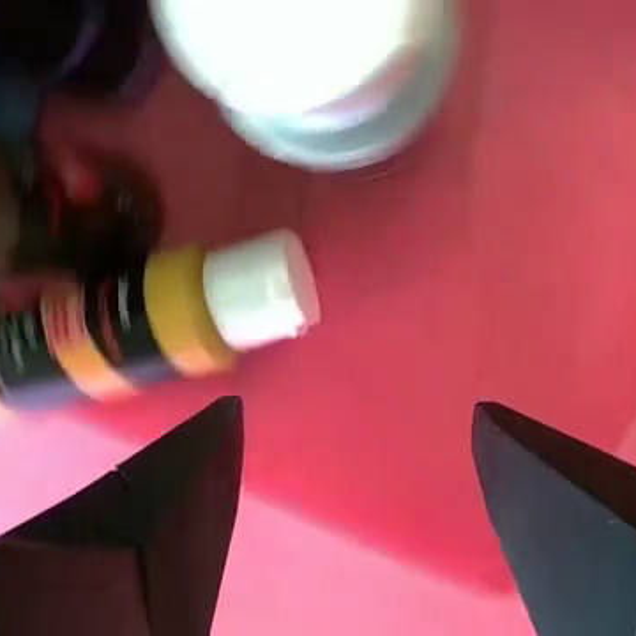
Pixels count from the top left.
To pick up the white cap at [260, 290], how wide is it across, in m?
Approx. 0.026 m.

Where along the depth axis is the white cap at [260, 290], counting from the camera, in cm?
Approx. 13.3 cm.

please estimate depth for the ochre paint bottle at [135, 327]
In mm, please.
Approx. 136 mm.

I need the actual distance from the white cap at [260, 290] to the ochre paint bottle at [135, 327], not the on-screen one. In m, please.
Approx. 0.031 m.

